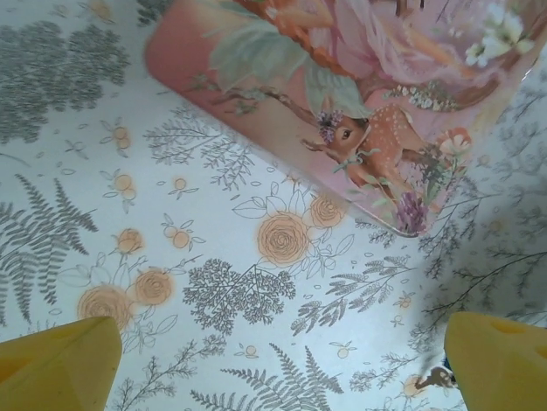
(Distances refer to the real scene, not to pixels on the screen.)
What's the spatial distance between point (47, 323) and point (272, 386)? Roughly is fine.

18 centimetres

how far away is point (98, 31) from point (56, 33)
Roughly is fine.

3 centimetres

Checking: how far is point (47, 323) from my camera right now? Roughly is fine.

26 centimetres

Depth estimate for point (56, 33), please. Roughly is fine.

25 centimetres

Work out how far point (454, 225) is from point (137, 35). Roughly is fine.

29 centimetres

